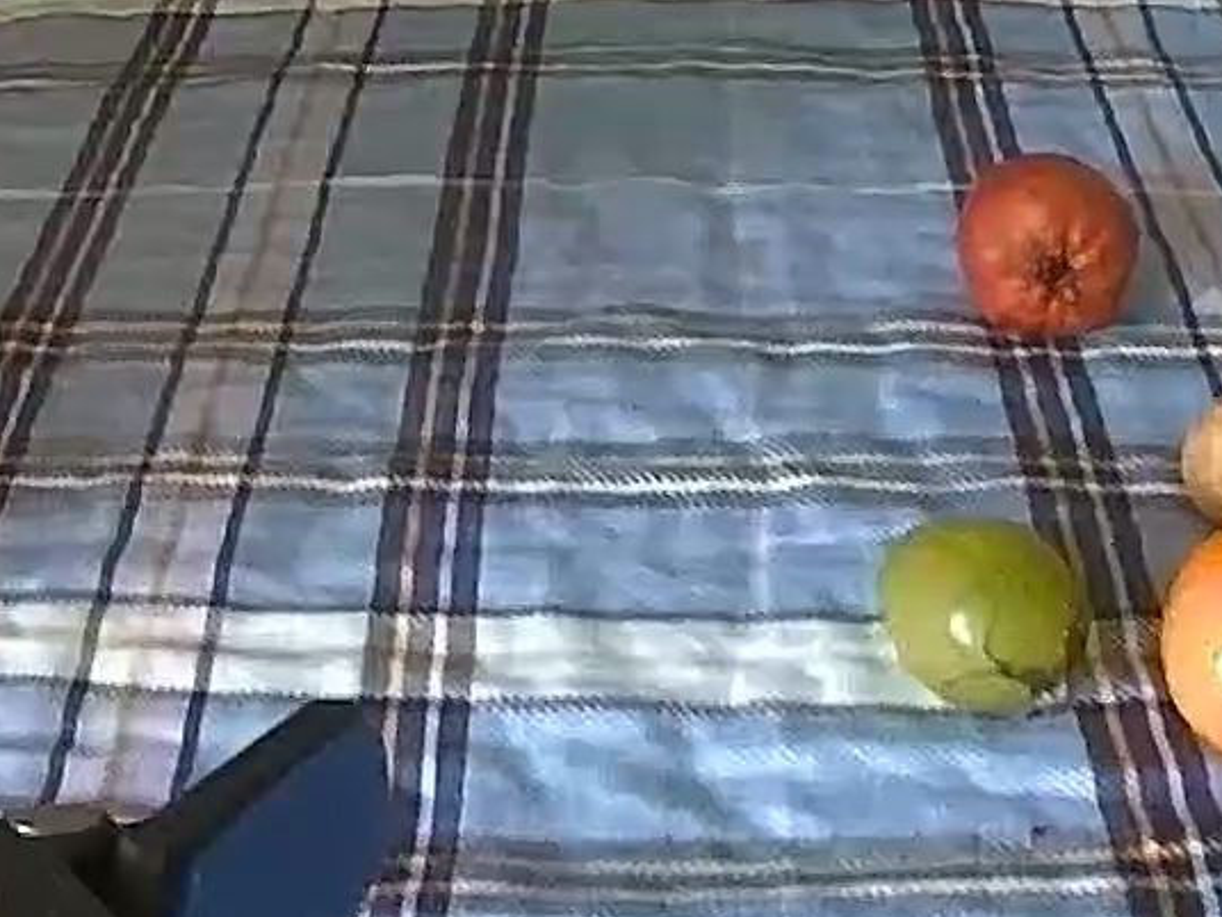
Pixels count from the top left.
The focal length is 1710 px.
The depth of the green fruit seen at (981, 607) is 23 cm.
The green fruit seen at (981, 607) has a width of 3 cm.
As the crow flies, the green fruit seen at (981, 607) to the blue plaid cloth seen at (272, 236) is 18 cm.
